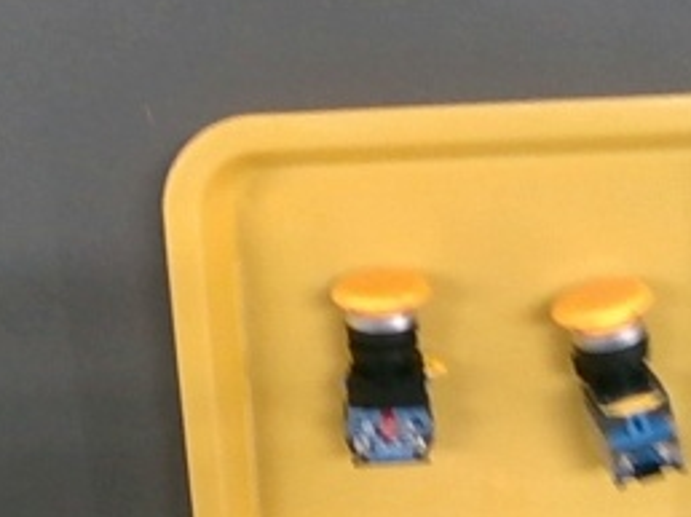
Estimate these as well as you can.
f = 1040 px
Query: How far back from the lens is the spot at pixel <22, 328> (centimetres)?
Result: 45.2 cm
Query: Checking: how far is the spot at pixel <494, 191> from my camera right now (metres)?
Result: 0.433 m
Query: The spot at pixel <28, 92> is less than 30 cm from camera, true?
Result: no
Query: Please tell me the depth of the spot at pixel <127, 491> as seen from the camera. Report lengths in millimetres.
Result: 469 mm
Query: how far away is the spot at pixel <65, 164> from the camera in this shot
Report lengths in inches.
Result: 17.1 in
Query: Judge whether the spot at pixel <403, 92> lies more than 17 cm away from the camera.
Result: yes
